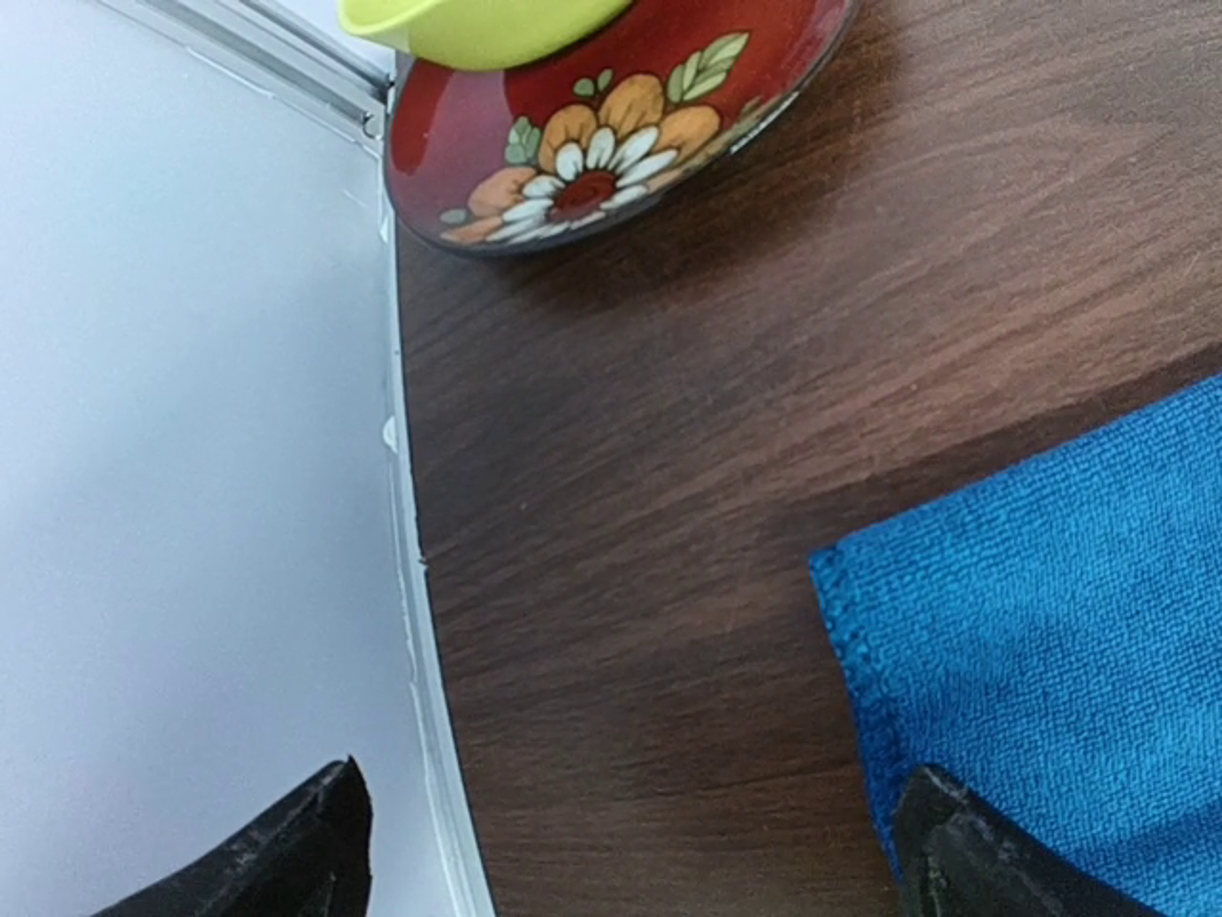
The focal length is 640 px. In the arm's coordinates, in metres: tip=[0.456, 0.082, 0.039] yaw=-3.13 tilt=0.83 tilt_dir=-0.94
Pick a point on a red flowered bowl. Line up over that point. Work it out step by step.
Red flowered bowl: at (531, 157)
Where the gripper would land: (709, 776)
Offset right in the picture ≈ -0.041 m
Offset up in the picture ≈ 0.150 m
Picture right, in the arm's axes = (cos(yaw), sin(yaw)) = (cos(-3.13), sin(-3.13)) = (-1.000, -0.012)
Picture up, in the arm's axes = (-sin(yaw), cos(yaw)) = (0.012, -1.000)
Move = offset right × picture right + offset up × picture up = -0.041 × (-1.000, -0.012) + 0.150 × (0.012, -1.000) = (0.043, -0.150) m
Goal = tip + move = (0.456, 0.082) + (0.043, -0.150) = (0.499, -0.068) m
Length of the move = √(0.043² + (-0.150)²) = 0.156 m
Lined up to begin with (within 0.02 m)? 0.156 ≥ 0.02, so no
